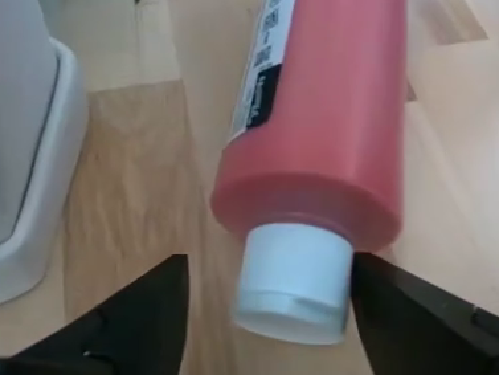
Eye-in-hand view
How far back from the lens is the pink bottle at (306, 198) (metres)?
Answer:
~0.099 metres
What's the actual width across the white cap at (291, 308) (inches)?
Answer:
~1.0 inches
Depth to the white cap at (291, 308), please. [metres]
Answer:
~0.094 metres
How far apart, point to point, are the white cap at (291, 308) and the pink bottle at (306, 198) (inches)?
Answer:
~1.0 inches
